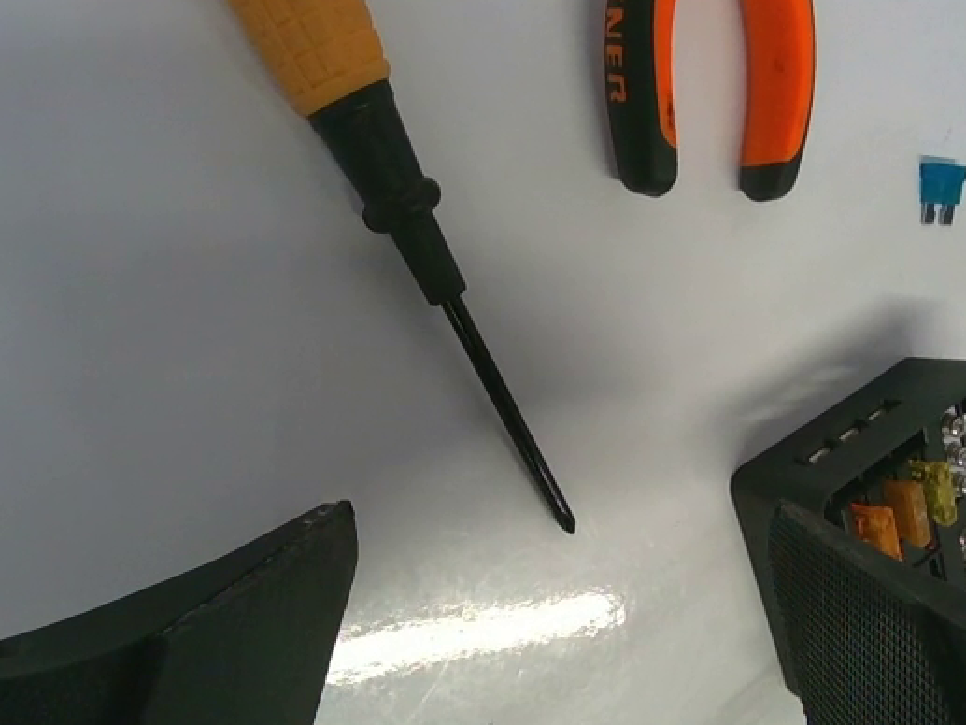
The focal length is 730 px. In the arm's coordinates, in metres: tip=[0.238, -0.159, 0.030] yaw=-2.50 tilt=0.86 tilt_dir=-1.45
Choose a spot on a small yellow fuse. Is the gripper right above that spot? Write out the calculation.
Small yellow fuse: at (903, 496)
Where the gripper would land: (489, 490)
Offset right in the picture ~ 0.106 m
Offset up in the picture ~ -0.009 m
Picture right, in the arm's axes = (cos(yaw), sin(yaw)) = (cos(-2.50), sin(-2.50)) = (-0.801, -0.598)
Picture up, in the arm's axes = (-sin(yaw), cos(yaw)) = (0.598, -0.801)
Move = offset right * picture right + offset up * picture up = 0.106 * (-0.801, -0.598) + (-0.009) * (0.598, -0.801) = (-0.090, -0.056) m
New position = tip + move = (0.238, -0.159) + (-0.090, -0.056) = (0.148, -0.215) m
Distance to move = sqrt((-0.090)**2 + (-0.056)**2) = 0.106 m
Lined up (within 0.02 m)? 0.106 >= 0.02, so no
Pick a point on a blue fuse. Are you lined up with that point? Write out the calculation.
Blue fuse: at (944, 176)
Where the gripper would land: (489, 490)
Offset right in the picture ~ 0.152 m
Offset up in the picture ~ 0.082 m
Picture right, in the arm's axes = (cos(yaw), sin(yaw)) = (cos(-2.50), sin(-2.50)) = (-0.801, -0.598)
Picture up, in the arm's axes = (-sin(yaw), cos(yaw)) = (0.598, -0.801)
Move = offset right * picture right + offset up * picture up = 0.152 * (-0.801, -0.598) + 0.082 * (0.598, -0.801) = (-0.073, -0.157) m
New position = tip + move = (0.238, -0.159) + (-0.073, -0.157) = (0.165, -0.316) m
Distance to move = sqrt((-0.073)**2 + (-0.157)**2) = 0.173 m
Lined up (within 0.02 m)? 0.173 >= 0.02, so no
